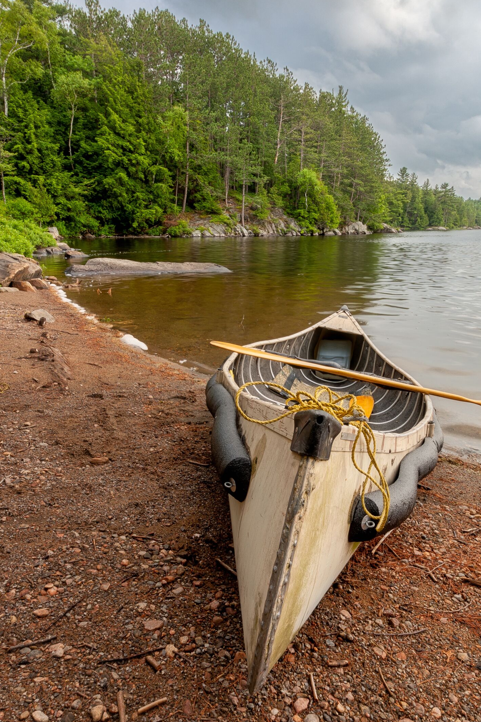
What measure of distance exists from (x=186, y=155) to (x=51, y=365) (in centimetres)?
4102

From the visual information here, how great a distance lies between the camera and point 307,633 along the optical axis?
232 centimetres

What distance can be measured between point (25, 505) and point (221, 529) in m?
1.54

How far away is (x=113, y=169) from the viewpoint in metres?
35.0

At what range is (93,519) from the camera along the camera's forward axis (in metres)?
3.07

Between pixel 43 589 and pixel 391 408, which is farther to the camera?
pixel 391 408

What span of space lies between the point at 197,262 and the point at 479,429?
53.9 ft

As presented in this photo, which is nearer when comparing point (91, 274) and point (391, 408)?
point (391, 408)

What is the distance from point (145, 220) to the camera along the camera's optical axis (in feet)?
120

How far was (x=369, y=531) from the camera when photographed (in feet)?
7.96

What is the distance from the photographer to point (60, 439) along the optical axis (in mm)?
4115

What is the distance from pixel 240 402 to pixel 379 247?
39.5 metres

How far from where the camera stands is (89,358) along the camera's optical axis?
6.77 meters

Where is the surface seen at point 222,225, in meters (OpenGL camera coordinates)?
(-1.85, 14.45, -41.83)

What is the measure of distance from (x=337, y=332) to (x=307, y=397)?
4.22 metres

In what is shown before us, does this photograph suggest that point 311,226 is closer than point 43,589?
No

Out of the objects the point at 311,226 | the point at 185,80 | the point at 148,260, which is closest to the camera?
the point at 148,260

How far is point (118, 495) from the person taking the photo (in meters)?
3.40

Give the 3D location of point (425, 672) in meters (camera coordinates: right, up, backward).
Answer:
(1.00, -1.68, -2.13)

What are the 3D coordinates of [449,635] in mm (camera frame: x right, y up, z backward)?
(1256, -1643, -2358)

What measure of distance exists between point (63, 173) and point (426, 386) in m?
35.5

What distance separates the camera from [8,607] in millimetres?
2297

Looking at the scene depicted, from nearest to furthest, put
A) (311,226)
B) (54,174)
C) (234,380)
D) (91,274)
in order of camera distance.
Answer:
(234,380), (91,274), (54,174), (311,226)
